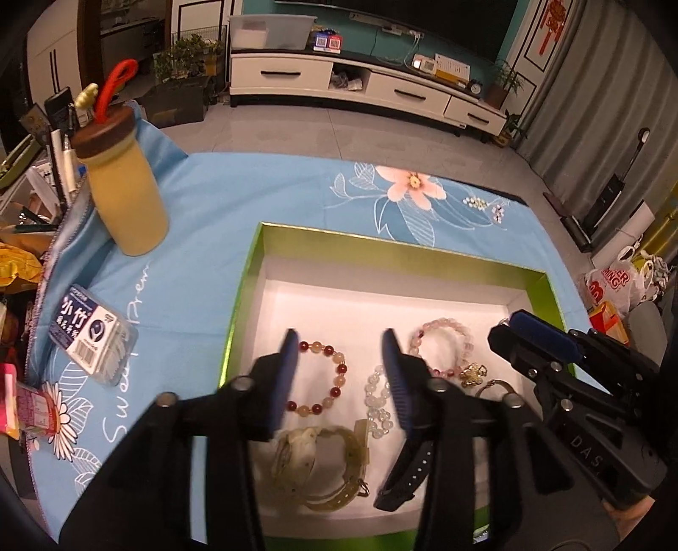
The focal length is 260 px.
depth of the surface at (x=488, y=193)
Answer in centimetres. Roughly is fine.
41 centimetres
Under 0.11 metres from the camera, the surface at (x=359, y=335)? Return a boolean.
false
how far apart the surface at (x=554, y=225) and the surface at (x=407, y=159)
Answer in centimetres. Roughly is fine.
121 centimetres
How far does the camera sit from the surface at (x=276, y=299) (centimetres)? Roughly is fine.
22 centimetres
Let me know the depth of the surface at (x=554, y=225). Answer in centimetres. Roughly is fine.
137 centimetres
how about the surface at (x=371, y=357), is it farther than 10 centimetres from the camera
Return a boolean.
true
